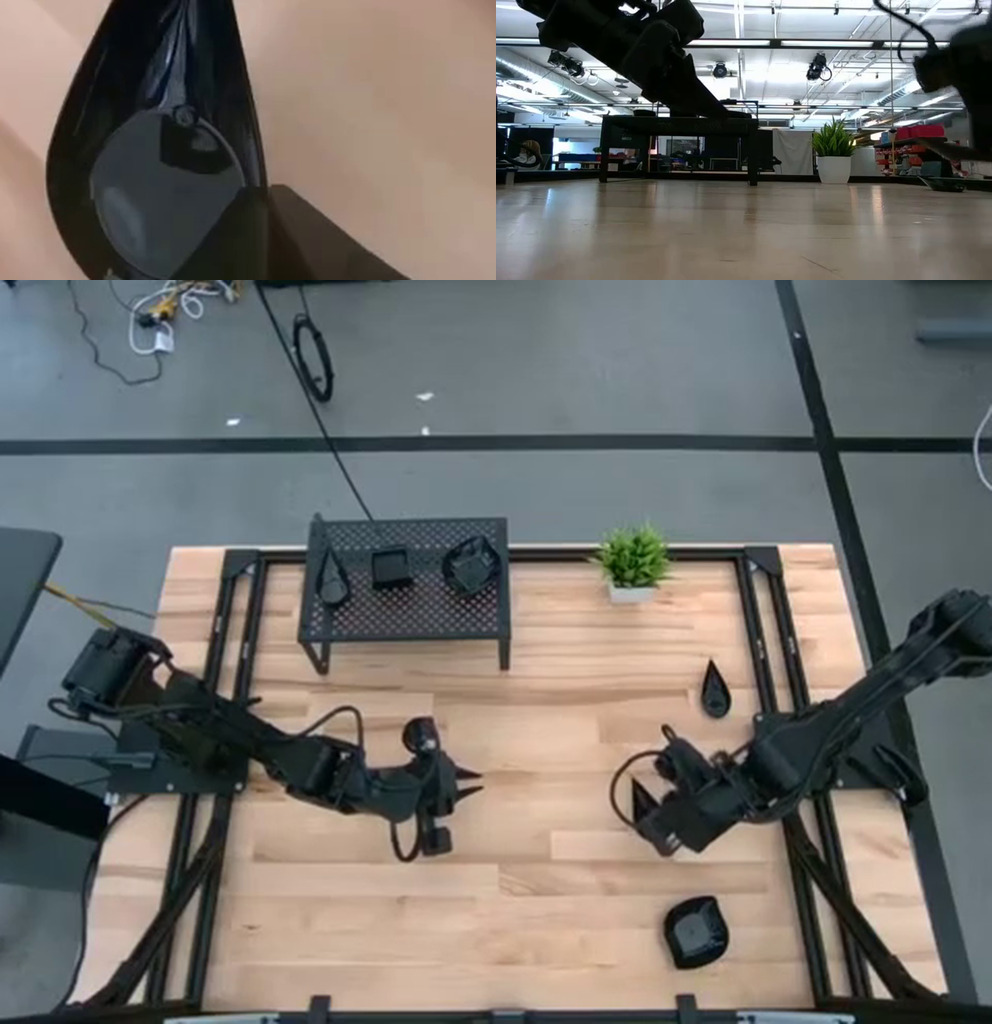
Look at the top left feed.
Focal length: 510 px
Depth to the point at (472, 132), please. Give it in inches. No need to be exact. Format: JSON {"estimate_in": 6}
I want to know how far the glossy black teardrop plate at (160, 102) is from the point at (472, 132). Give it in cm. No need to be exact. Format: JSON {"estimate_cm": 9}
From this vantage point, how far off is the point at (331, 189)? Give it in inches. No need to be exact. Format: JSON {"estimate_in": 6}
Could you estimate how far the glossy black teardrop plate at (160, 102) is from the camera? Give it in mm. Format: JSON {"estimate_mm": 107}
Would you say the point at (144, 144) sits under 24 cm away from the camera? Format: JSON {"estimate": true}
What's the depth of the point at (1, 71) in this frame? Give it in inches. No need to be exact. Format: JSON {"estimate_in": 7}
